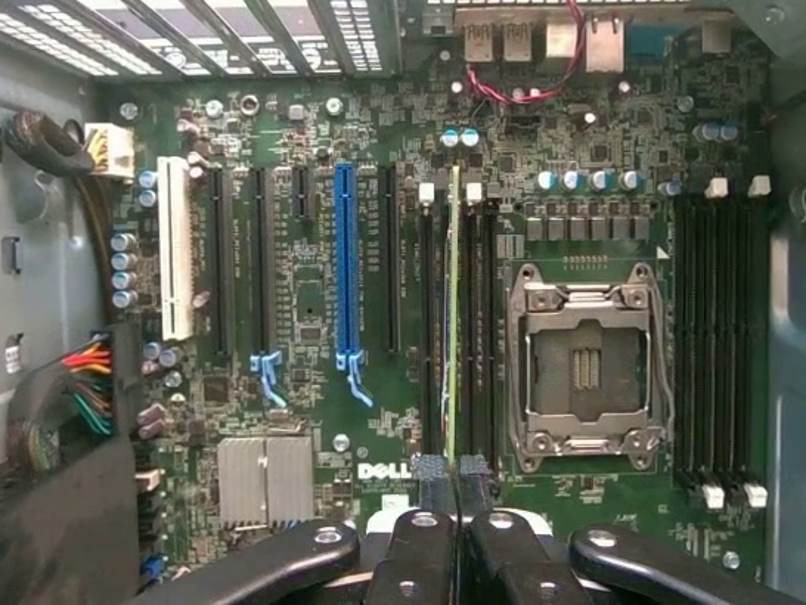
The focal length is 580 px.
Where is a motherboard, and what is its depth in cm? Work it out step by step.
Pixel: (381, 273)
Opposite edges: (115, 305), (765, 305)
Size in the image = 765 − 115 = 650 px
Real size ≈ 31.6 cm
Distance = focal length × real size / size in the image = 580 × 31.6 / 650 = 28.2 cm
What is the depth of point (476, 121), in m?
0.281
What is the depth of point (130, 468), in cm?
26.1
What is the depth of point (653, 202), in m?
0.283
